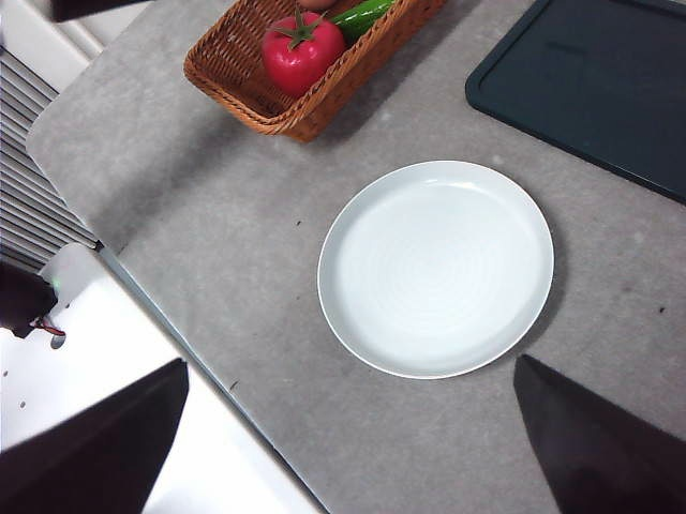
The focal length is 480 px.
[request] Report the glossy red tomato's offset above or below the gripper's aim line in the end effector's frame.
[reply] 8.3 cm up
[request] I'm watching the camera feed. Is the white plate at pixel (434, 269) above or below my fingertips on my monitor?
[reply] above
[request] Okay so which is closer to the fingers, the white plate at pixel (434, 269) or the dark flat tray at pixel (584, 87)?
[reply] the white plate
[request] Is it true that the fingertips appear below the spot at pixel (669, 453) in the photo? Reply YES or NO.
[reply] NO
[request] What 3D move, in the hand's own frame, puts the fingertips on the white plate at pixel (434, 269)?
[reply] 6.7 cm right, then 8.0 cm down, then 25.6 cm forward
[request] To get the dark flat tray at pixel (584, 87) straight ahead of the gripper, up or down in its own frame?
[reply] up
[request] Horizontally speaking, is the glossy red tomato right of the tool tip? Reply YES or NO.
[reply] NO
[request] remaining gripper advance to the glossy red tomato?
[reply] about 39.3 cm
